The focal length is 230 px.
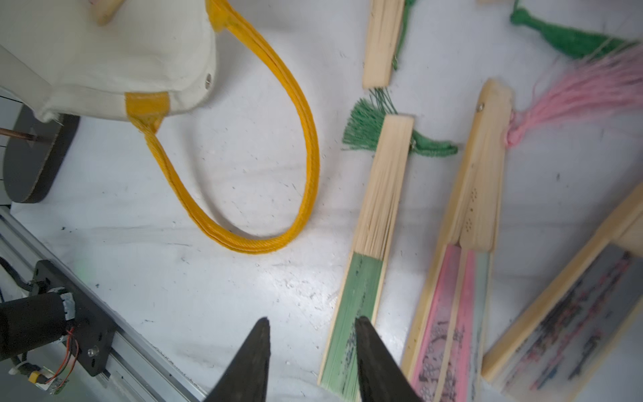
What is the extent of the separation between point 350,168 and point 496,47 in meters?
0.129

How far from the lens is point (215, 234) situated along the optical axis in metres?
0.222

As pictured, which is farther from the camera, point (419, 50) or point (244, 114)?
point (244, 114)

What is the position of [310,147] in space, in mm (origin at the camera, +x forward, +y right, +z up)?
(179, -3, 39)

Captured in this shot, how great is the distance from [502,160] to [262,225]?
7.73 inches

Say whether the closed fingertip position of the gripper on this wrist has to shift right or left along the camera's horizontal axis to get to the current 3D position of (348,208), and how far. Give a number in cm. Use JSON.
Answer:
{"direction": "right", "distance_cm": 2.8}

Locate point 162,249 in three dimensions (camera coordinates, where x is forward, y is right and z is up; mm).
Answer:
(265, -179, -53)

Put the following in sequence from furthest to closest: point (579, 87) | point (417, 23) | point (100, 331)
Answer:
point (100, 331) → point (417, 23) → point (579, 87)

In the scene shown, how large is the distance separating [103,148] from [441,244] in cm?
42.7

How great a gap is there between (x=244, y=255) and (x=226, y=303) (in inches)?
1.98

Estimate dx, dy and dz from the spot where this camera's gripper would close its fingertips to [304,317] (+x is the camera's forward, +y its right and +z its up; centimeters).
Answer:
(10.4, -1.0, -4.5)

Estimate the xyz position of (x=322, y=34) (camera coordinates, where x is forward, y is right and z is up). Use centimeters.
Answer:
(20.7, 0.7, 14.3)

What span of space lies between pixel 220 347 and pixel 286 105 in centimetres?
23.5

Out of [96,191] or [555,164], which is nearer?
[555,164]

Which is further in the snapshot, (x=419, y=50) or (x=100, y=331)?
(x=100, y=331)

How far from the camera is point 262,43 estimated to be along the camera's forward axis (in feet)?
0.553

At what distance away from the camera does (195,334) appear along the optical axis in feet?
0.792

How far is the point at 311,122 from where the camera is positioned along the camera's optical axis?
17.6cm

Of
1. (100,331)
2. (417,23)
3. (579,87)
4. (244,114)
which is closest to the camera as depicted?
(579,87)

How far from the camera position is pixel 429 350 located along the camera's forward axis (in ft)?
0.515

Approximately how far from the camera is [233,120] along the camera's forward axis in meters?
0.237

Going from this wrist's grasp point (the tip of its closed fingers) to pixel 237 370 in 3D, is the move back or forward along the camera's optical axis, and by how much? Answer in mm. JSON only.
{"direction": "back", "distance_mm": 28}

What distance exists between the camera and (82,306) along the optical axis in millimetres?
302

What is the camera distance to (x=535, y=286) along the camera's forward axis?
145mm

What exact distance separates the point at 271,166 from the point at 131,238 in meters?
0.216

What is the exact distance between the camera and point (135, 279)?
27.9 centimetres

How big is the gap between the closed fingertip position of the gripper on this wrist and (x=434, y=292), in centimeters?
10.4
